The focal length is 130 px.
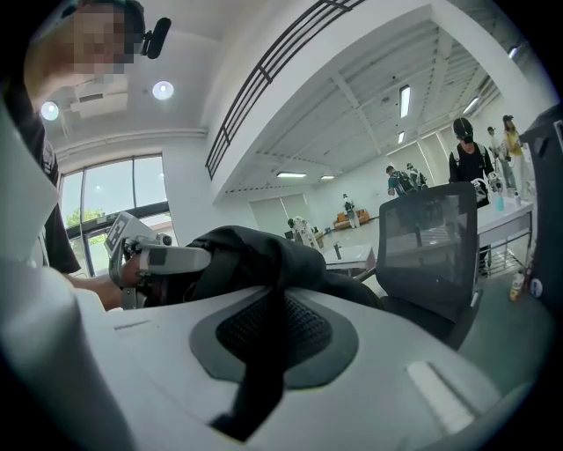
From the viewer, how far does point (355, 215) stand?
552.0 centimetres

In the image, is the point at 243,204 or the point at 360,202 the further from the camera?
the point at 360,202

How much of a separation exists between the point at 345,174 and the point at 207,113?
5965mm

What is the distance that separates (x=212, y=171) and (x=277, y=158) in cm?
214.0

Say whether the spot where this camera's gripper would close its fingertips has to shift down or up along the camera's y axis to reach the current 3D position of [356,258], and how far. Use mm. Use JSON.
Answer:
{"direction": "down", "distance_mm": 336}

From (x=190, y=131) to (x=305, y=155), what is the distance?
3.87 metres

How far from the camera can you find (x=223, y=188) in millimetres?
3207

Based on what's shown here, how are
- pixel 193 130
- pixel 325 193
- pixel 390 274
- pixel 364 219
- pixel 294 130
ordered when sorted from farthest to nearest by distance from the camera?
pixel 325 193 > pixel 364 219 > pixel 193 130 > pixel 294 130 > pixel 390 274

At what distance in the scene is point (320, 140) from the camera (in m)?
2.92

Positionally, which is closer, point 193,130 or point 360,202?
point 193,130

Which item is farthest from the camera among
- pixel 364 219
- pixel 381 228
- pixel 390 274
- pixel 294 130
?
pixel 364 219

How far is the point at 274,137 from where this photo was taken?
92.50 inches

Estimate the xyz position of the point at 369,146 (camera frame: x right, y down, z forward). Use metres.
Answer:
(3.280, -2.714, 3.887)

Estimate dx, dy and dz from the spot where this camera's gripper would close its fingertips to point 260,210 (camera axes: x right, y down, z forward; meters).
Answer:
(-0.689, -0.466, 4.908)

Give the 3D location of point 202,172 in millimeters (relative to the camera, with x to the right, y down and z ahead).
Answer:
(-2509, -1631, 3888)

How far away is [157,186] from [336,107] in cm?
511.3

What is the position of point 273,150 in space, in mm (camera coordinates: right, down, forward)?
(-133, -1601, 2767)

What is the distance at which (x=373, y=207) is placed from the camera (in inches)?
201.60

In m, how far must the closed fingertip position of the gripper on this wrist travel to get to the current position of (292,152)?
3.53

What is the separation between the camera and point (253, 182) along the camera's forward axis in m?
4.26

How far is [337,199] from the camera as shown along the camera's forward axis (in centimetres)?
609.2

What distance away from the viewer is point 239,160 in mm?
2291

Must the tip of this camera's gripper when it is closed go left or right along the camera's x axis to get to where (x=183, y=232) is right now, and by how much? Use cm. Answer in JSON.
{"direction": "left", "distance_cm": 271.0}

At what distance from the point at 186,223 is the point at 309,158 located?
4100mm

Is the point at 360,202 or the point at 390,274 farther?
the point at 360,202

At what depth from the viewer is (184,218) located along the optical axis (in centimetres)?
338.1

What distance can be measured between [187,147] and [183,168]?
84.5 centimetres
